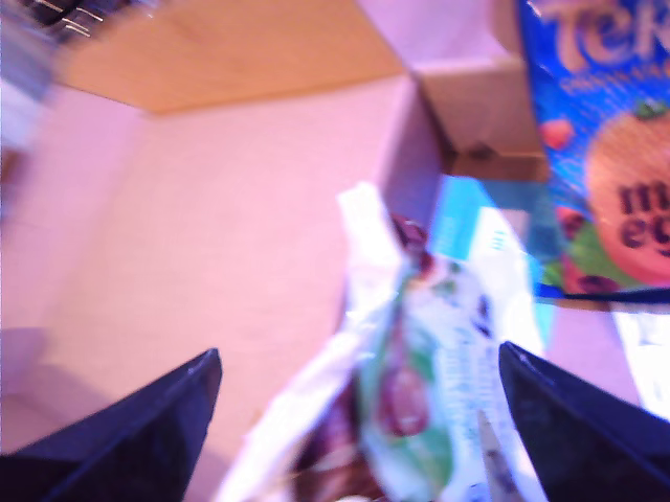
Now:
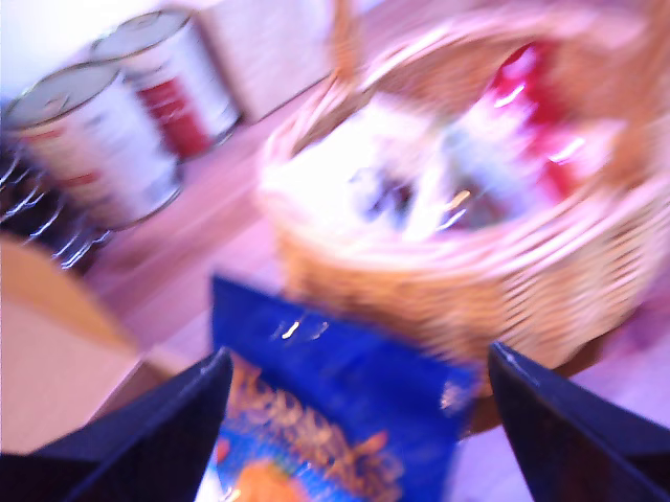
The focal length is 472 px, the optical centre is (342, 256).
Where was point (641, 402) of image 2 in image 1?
out of view
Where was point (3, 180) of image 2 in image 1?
out of view
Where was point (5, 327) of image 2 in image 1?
[192, 132]
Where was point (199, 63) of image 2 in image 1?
out of view
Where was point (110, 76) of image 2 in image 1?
out of view
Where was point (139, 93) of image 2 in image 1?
out of view
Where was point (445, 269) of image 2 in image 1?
out of view
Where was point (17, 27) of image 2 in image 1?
out of view
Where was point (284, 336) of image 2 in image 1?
out of view
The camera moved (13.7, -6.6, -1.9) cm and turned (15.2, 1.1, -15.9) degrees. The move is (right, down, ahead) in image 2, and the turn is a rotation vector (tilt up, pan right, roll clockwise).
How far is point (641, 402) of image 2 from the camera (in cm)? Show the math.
Same point in image 1: out of view, so can't triangulate
Depth ≈ 22.9 cm
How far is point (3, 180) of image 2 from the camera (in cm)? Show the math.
Same point in image 1: out of view, so can't triangulate
Depth ≈ 37.4 cm
